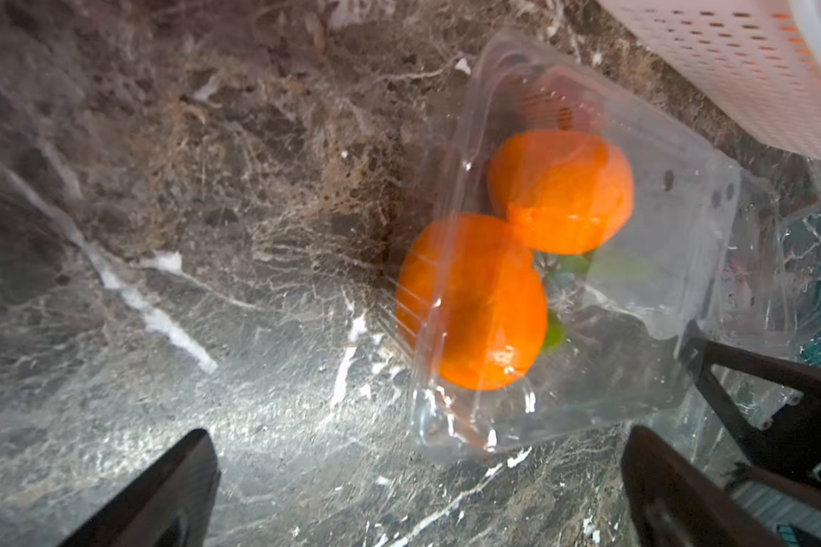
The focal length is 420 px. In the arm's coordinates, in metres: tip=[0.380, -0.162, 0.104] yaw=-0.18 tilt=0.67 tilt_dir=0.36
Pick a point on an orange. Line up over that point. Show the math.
Orange: pixel (490, 308)
Spot straight below the gripper: (292, 320)
Gap right in the picture ≈ 0.054 m
Gap up in the picture ≈ 0.011 m
Picture right, in the arm's axes = (cos(yaw), sin(yaw)) = (cos(-0.18), sin(-0.18)) = (0.984, -0.179)
Picture up, in the arm's axes = (-sin(yaw), cos(yaw)) = (0.179, 0.984)
Move = gap right · picture right + gap up · picture up = 0.054 · (0.984, -0.179) + 0.011 · (0.179, 0.984) = (0.055, 0.001) m
Goal = tip + move = (0.380, -0.162) + (0.055, 0.001) = (0.435, -0.161) m
Length of the move = √(0.055² + 0.001²) = 0.055 m
Lined up before moving (within 0.02 m)? 0.055 ≥ 0.02, so no
